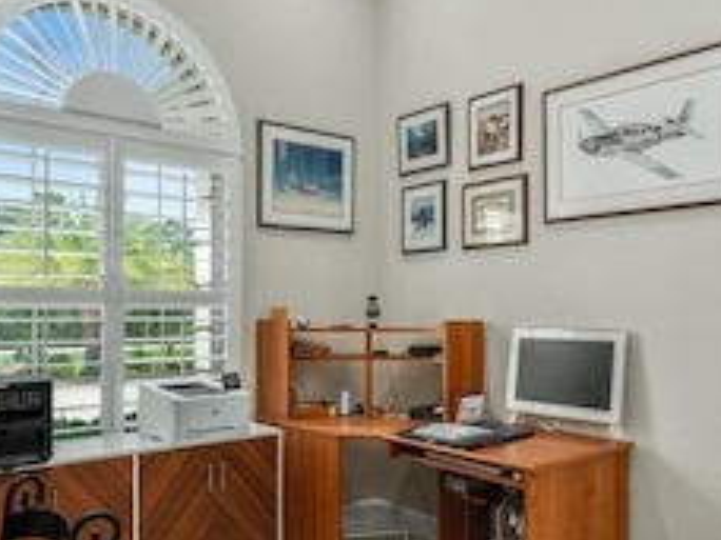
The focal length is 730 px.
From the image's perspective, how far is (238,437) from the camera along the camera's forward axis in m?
3.21

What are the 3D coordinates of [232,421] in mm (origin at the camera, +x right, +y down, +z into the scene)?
(-586, 698, 3230)

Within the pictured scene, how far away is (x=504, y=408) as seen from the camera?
347cm

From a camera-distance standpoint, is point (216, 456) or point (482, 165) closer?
point (216, 456)

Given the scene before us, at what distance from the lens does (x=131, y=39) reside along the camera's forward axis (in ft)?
11.3

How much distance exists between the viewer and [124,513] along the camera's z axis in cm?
282

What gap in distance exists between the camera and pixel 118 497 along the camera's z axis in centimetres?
282

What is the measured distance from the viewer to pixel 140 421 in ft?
10.5

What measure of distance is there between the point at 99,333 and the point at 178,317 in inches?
15.9

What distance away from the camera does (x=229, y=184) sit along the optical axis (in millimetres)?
3693

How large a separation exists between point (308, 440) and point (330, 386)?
2.22ft

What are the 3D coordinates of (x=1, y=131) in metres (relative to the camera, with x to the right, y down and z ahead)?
(-1.49, -0.56, 2.98)

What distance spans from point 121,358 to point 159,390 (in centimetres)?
32

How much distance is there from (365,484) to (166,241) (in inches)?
69.4

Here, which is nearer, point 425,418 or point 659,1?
point 659,1

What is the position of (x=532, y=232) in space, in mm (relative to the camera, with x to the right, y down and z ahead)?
(803, -161, 3498)

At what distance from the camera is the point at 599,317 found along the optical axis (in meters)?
3.21

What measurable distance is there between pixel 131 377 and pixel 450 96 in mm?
2172

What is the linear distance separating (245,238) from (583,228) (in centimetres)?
165

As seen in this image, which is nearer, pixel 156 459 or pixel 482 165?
pixel 156 459

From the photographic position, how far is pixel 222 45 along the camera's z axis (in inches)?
147
